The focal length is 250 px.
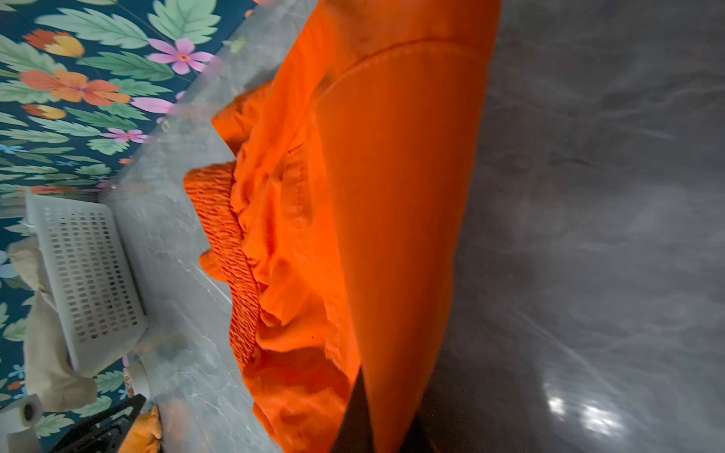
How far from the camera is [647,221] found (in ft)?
0.339

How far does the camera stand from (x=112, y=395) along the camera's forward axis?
27.51 inches

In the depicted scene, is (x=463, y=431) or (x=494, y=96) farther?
(x=463, y=431)

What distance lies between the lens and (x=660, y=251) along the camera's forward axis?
10.2 cm

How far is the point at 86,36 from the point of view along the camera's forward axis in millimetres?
238

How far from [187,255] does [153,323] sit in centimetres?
26.9

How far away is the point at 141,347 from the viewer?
57.3 cm

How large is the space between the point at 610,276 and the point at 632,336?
1.02 inches

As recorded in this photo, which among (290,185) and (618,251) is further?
(290,185)

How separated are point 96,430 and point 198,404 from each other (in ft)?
0.378

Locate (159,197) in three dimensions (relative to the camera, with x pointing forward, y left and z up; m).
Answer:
(0.394, 0.343, 0.030)

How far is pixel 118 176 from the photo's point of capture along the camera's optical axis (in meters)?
0.526

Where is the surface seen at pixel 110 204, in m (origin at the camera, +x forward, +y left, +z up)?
(0.560, 0.596, 0.030)

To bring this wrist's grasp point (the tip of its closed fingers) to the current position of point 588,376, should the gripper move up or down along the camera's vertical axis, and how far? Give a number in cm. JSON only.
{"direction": "down", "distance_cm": 2.1}

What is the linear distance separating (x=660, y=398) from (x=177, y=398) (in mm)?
673

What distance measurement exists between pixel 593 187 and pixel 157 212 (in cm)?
54.1

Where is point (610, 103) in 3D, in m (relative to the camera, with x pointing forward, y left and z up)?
(0.105, -0.096, 0.045)

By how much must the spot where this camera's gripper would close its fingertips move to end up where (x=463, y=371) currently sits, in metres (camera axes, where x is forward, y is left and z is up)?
(0.062, -0.052, -0.037)

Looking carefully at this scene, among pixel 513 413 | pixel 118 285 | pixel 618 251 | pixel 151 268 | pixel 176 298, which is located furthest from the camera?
pixel 118 285

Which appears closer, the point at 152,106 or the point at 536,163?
the point at 536,163

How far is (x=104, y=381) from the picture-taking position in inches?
27.27

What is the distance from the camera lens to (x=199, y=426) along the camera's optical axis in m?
0.430

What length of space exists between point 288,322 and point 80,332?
1.737 feet

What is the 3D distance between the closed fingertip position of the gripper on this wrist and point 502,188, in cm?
9.8

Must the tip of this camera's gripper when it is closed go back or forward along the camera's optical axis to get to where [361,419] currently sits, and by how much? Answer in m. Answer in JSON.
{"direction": "back", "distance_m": 0.032}

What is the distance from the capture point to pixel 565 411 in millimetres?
128

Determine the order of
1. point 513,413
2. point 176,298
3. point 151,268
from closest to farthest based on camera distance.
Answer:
point 513,413
point 176,298
point 151,268
